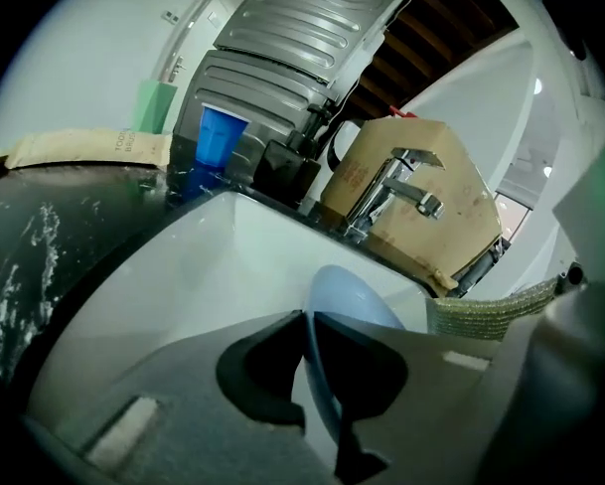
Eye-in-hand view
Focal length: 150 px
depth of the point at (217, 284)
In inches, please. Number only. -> 7.0
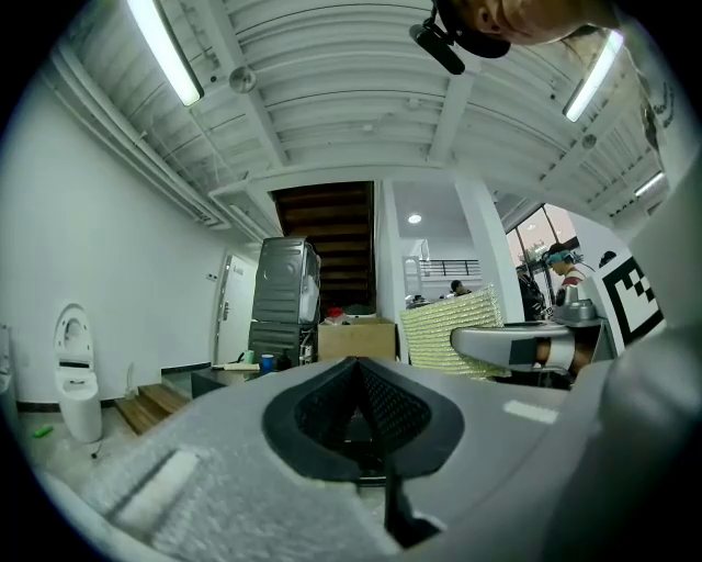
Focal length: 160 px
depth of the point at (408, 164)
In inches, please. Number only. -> 56.1
